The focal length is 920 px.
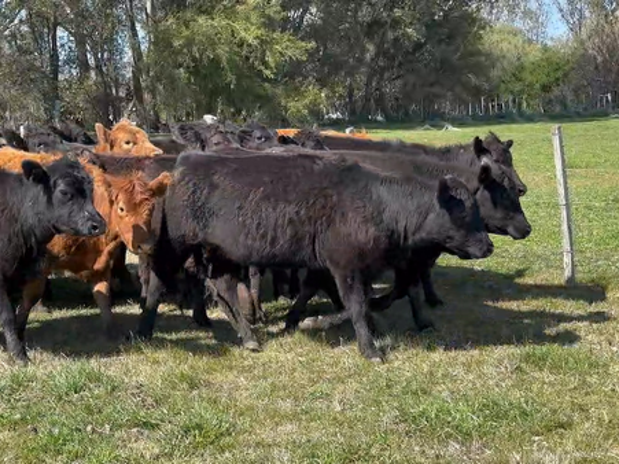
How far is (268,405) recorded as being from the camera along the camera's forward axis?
6200mm

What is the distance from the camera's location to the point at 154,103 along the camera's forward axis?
1802 inches

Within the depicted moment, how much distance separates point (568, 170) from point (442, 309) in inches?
707

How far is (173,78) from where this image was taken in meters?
43.9

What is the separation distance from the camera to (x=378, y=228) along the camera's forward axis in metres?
7.93

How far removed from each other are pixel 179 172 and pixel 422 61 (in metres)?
59.1

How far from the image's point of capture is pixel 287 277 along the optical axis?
1084 centimetres

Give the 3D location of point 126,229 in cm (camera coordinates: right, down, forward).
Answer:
(-166, -2, 844)

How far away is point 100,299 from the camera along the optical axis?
8.71 metres

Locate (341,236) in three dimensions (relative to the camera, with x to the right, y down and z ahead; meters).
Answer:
(0.27, 0.04, 7.91)

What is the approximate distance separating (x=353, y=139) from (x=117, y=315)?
4.68 metres

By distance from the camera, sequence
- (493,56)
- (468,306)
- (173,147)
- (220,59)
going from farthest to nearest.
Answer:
(493,56), (220,59), (173,147), (468,306)

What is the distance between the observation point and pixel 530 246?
44.5 feet

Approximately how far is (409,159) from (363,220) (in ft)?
7.30

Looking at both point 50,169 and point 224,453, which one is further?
point 50,169

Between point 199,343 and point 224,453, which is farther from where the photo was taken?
point 199,343

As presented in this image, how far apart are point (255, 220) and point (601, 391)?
329cm

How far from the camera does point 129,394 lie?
6405 mm

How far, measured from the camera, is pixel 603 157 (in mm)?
29649

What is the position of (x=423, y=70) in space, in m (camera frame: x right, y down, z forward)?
(8.18, -11.58, 65.89)

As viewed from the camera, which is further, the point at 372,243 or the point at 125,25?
the point at 125,25

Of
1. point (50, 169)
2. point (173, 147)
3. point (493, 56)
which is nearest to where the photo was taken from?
point (50, 169)

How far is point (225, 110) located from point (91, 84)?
10.3m
